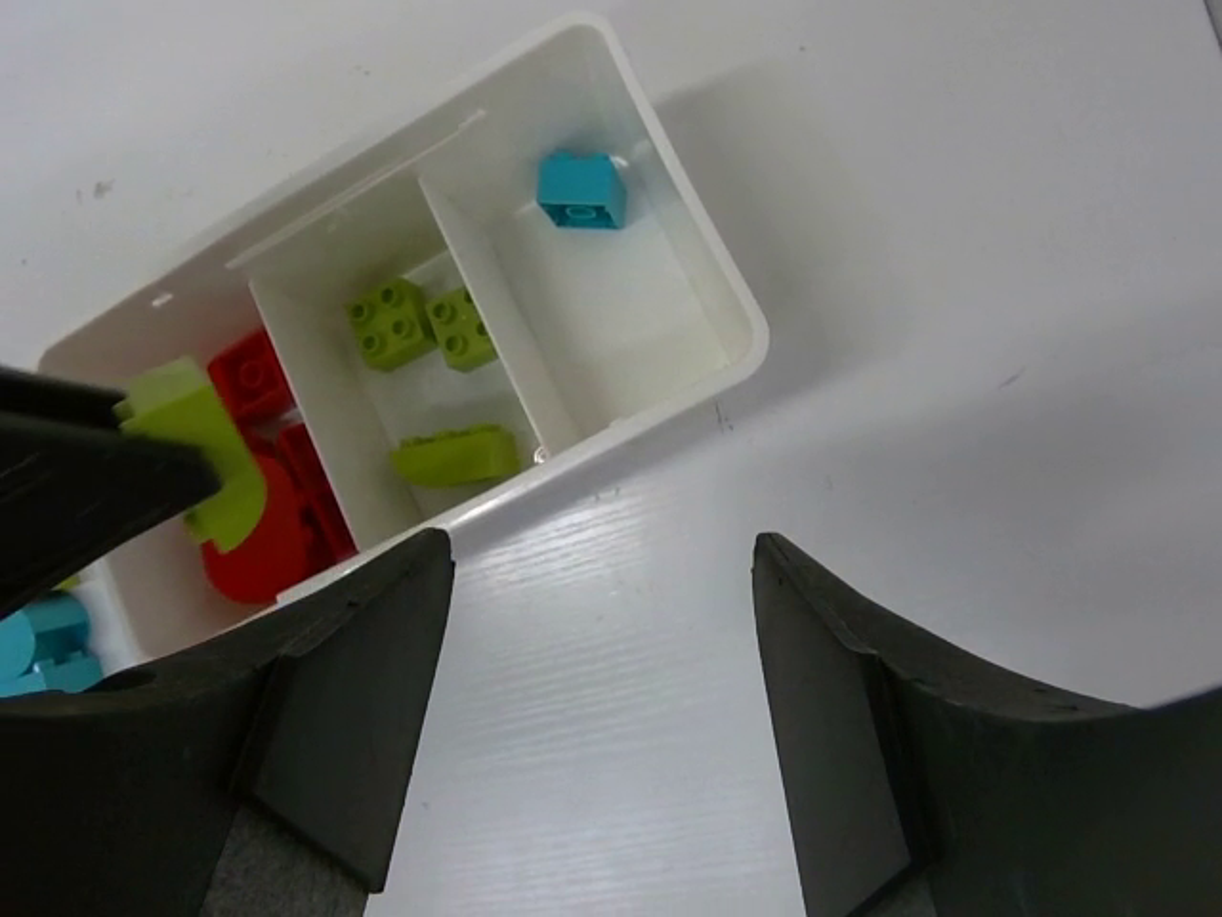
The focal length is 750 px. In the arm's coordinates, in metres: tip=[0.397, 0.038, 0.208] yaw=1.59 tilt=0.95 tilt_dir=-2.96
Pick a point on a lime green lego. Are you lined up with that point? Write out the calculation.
Lime green lego: at (482, 453)
Spot straight below the gripper: (712, 521)
Gap right in the picture ≈ -0.092 m
Gap up in the picture ≈ 0.029 m
Picture right, in the arm's axes = (cos(yaw), sin(yaw)) = (cos(1.59), sin(1.59)) = (-0.019, 1.000)
Picture up, in the arm's axes = (-sin(yaw), cos(yaw)) = (-1.000, -0.019)
Move = gap right * picture right + gap up * picture up = -0.092 * (-0.019, 1.000) + 0.029 * (-1.000, -0.019) = (-0.027, -0.093) m
New position = tip + move = (0.397, 0.038) + (-0.027, -0.093) = (0.370, -0.055) m
Distance to move = sqrt((-0.027)^2 + (-0.093)^2) = 0.097 m
Lined up (within 0.02 m)? 0.097 >= 0.02, so no
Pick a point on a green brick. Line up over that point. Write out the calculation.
Green brick: at (388, 319)
Spot straight below the gripper: (712, 521)
Gap right in the picture ≈ -0.144 m
Gap up in the picture ≈ 0.092 m
Picture right, in the arm's axes = (cos(yaw), sin(yaw)) = (cos(1.59), sin(1.59)) = (-0.019, 1.000)
Picture up, in the arm's axes = (-sin(yaw), cos(yaw)) = (-1.000, -0.019)
Move = gap right * picture right + gap up * picture up = -0.144 * (-0.019, 1.000) + 0.092 * (-1.000, -0.019) = (-0.089, -0.146) m
New position = tip + move = (0.397, 0.038) + (-0.089, -0.146) = (0.308, -0.108) m
Distance to move = sqrt((-0.089)^2 + (-0.146)^2) = 0.171 m
Lined up before the move (within 0.02 m)? 0.171 >= 0.02, so no
